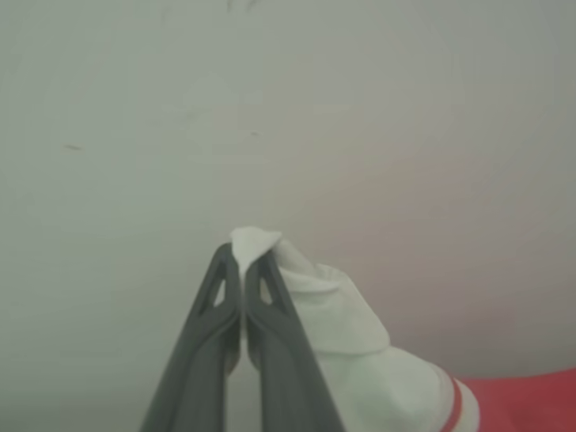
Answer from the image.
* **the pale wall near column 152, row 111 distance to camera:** 0.24 m
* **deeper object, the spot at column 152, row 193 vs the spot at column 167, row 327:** the spot at column 167, row 327
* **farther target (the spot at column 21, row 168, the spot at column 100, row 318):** the spot at column 100, row 318
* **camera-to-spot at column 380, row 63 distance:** 0.25 m
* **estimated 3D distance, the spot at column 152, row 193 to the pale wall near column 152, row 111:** 0.06 m
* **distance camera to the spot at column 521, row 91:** 0.26 m
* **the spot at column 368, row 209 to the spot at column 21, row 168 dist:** 0.24 m
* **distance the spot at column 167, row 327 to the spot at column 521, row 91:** 0.31 m
